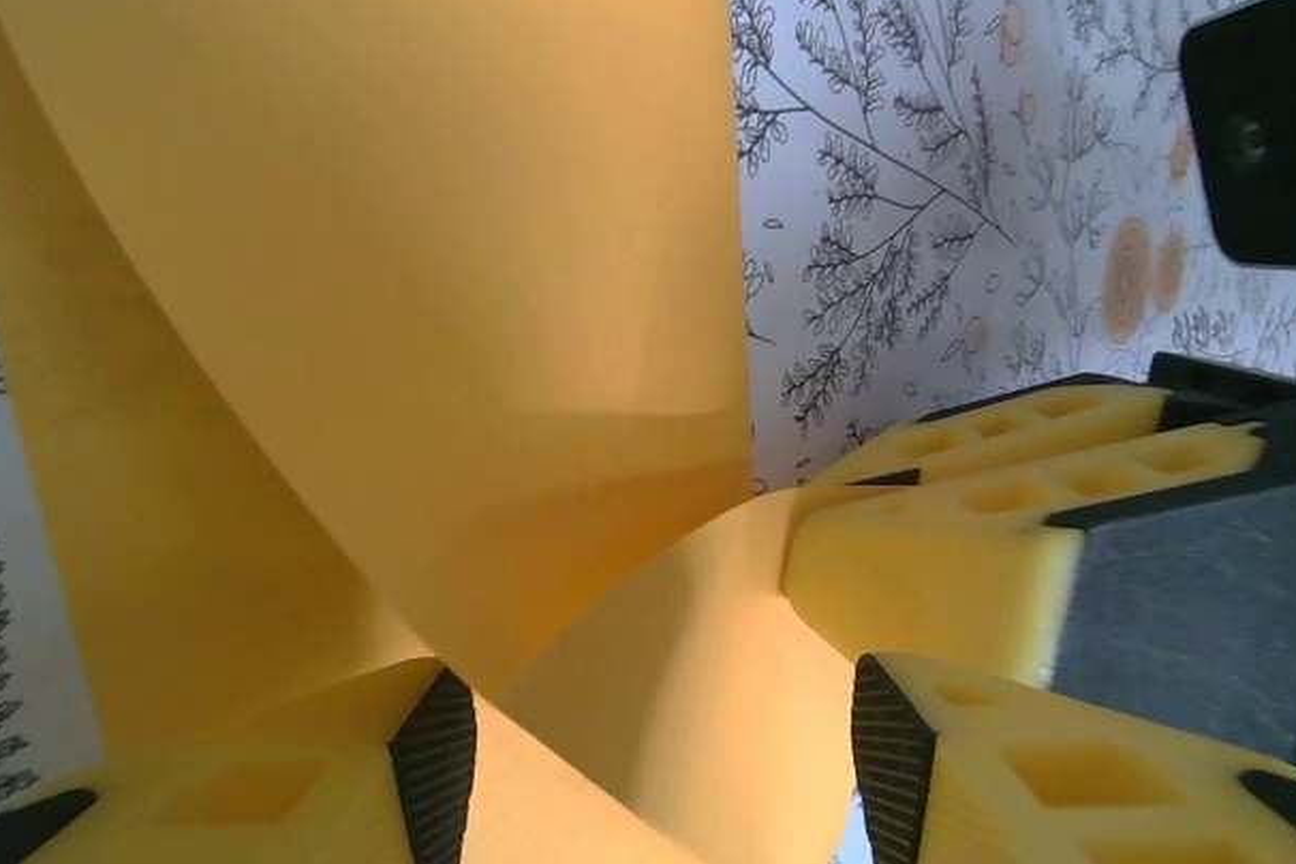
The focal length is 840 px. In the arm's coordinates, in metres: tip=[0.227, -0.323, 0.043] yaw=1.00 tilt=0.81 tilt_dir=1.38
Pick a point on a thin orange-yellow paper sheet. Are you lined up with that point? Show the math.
Thin orange-yellow paper sheet: pixel (394, 133)
Going straight down, the gripper lands at: (571, 642)
Offset right in the image ≈ -0.014 m
Offset up in the image ≈ 0.062 m
Image right, in the arm's axes = (cos(yaw), sin(yaw)) = (cos(1.00), sin(1.00)) = (0.540, 0.841)
Image up, in the arm's axes = (-sin(yaw), cos(yaw)) = (-0.841, 0.540)
Move = offset right × image right + offset up × image up = -0.014 × (0.540, 0.841) + 0.062 × (-0.841, 0.540) = (-0.060, 0.022) m
Goal = tip + move = (0.227, -0.323) + (-0.060, 0.022) = (0.167, -0.301) m
Distance to move = √((-0.060)² + 0.022²) = 0.064 m
Lined up (within 0.02 m)? 0.064 ≥ 0.02, so no
